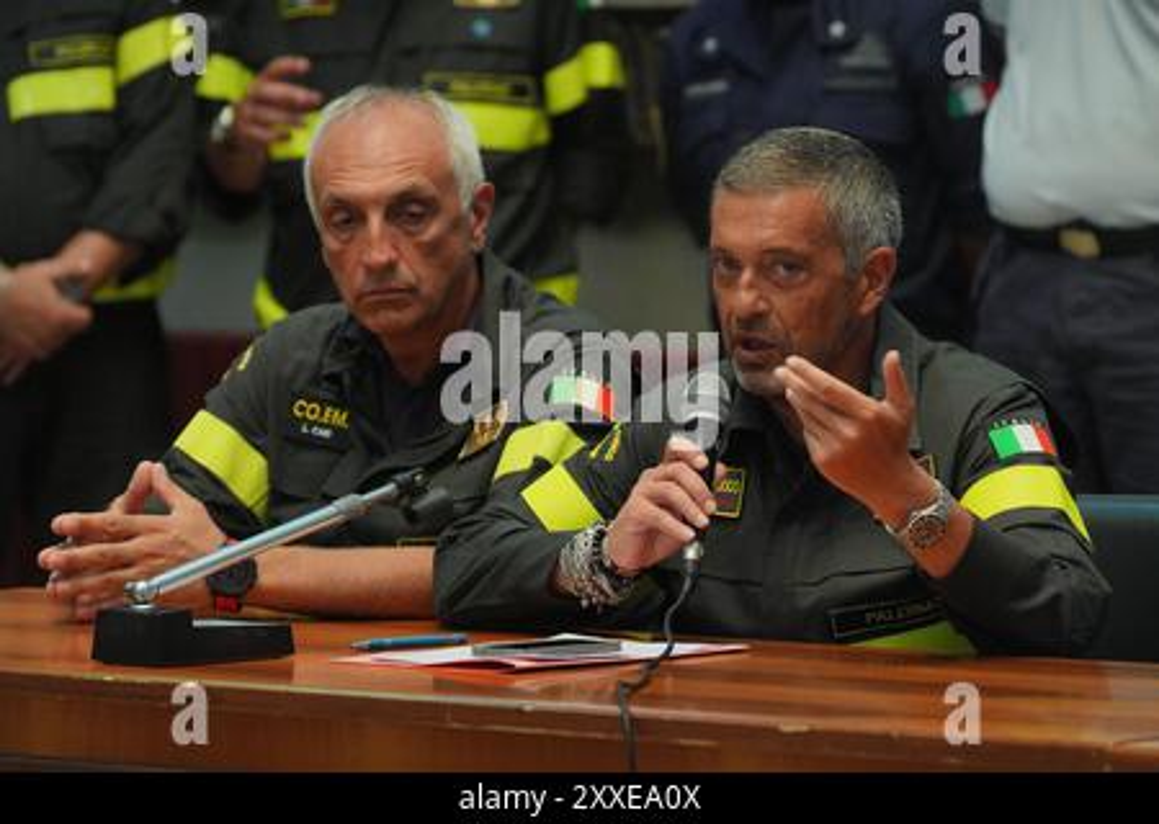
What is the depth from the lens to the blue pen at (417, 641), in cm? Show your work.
Edge pixels: (352, 646), (467, 638)
Actual size across the line of sight: about 15.5 cm
Size in the image = sqrt((467 - 352)^2 + (646 - 638)^2) = 115 px
Focal length: about 4420 px
Distance = focal length * actual size / size in the image = 4420 * 15.5 / 115 = 595.7 cm
